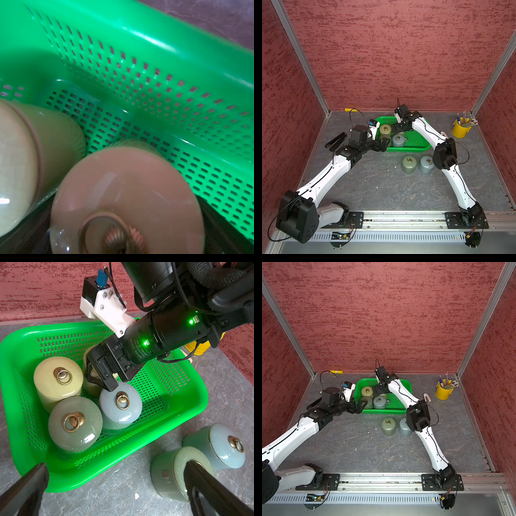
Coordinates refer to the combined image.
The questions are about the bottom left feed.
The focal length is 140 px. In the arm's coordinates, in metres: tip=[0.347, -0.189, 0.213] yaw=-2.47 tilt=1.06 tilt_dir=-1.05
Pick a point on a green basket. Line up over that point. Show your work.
Green basket: pixel (20, 334)
Where the gripper would land: (93, 477)
Error right in the image ≈ -0.150 m
Error up in the image ≈ 0.205 m
Image right, in the arm's axes = (cos(yaw), sin(yaw)) = (cos(-2.47), sin(-2.47)) = (-0.783, -0.622)
Image up, in the arm's axes = (-sin(yaw), cos(yaw)) = (0.622, -0.783)
Move = error right * image right + error up * image up = -0.150 * (-0.783, -0.622) + 0.205 * (0.622, -0.783) = (0.245, -0.067) m
New position = tip + move = (0.347, -0.189) + (0.245, -0.067) = (0.592, -0.256) m
Length of the move = sqrt(0.245^2 + (-0.067)^2) = 0.254 m
Lined up to begin with (within 0.02 m)? 0.254 >= 0.02, so no
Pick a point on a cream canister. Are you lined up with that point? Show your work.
Cream canister: pixel (58, 379)
Where the gripper would land: (93, 477)
Error right in the image ≈ -0.068 m
Error up in the image ≈ 0.128 m
Image right, in the arm's axes = (cos(yaw), sin(yaw)) = (cos(-2.47), sin(-2.47)) = (-0.783, -0.622)
Image up, in the arm's axes = (-sin(yaw), cos(yaw)) = (0.622, -0.783)
Move = error right * image right + error up * image up = -0.068 * (-0.783, -0.622) + 0.128 * (0.622, -0.783) = (0.133, -0.058) m
New position = tip + move = (0.347, -0.189) + (0.133, -0.058) = (0.480, -0.247) m
Length of the move = sqrt(0.133^2 + (-0.058)^2) = 0.145 m
Lined up (within 0.02 m)? 0.145 >= 0.02, so no
